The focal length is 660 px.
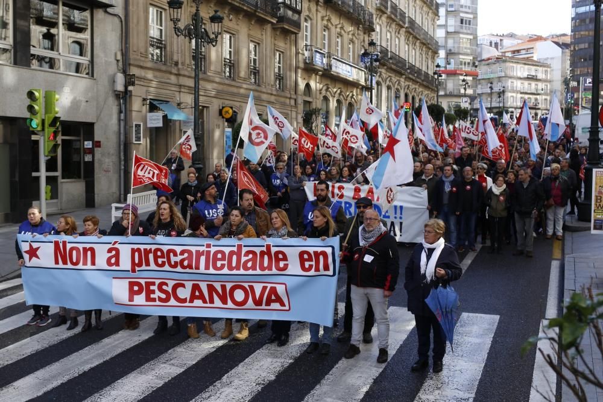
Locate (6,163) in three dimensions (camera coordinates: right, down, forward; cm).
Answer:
(-757, -98, 1694)

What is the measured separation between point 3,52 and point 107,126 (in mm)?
4237

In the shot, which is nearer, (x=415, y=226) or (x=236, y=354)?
(x=236, y=354)

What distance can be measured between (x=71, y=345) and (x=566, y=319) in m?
6.18

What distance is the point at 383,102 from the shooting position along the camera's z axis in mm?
50719

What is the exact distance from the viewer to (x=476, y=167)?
15.3 meters

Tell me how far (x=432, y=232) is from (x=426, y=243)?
0.50 ft

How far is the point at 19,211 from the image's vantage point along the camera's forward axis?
55.6 feet

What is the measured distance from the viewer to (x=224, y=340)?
7.36 metres

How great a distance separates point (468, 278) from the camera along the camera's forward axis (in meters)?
10.5

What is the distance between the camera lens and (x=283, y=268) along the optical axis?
23.3 feet

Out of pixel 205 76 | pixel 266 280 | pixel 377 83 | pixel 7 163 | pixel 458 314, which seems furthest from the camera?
pixel 377 83

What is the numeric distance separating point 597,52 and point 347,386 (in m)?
12.6

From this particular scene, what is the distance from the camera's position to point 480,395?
5.72m

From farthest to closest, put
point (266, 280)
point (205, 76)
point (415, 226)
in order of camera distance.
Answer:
point (205, 76), point (415, 226), point (266, 280)

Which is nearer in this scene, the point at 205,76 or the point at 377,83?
the point at 205,76

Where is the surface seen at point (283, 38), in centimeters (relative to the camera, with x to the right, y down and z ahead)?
(-92, -812, 3300)

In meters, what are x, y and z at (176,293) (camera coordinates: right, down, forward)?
(-1.39, 1.04, 7.36)

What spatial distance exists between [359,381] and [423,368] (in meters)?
0.71

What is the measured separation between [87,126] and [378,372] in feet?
53.1

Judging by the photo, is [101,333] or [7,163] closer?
[101,333]

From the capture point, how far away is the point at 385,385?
19.7 feet

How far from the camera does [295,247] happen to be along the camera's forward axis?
703 centimetres
